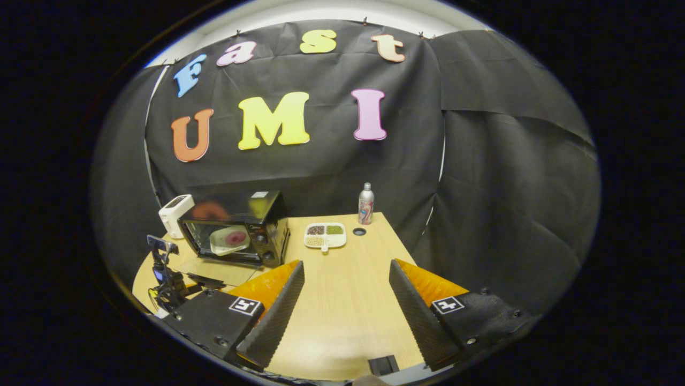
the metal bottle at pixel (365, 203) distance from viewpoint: 67.9 centimeters
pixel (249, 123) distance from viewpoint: 65.3 centimeters
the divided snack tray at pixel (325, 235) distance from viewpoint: 62.5 centimeters
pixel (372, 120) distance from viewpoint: 73.3 centimeters
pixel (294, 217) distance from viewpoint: 78.6 centimeters
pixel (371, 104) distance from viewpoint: 70.1 centimeters
